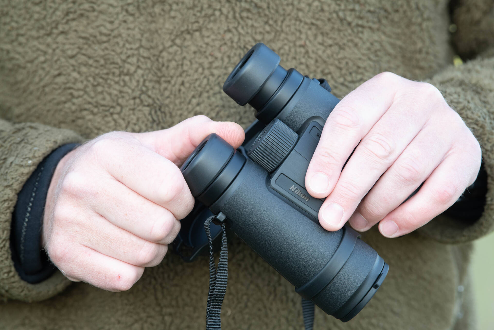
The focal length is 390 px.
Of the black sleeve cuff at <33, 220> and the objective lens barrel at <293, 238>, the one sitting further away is the black sleeve cuff.
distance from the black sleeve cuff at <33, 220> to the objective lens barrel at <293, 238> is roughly 15 centimetres
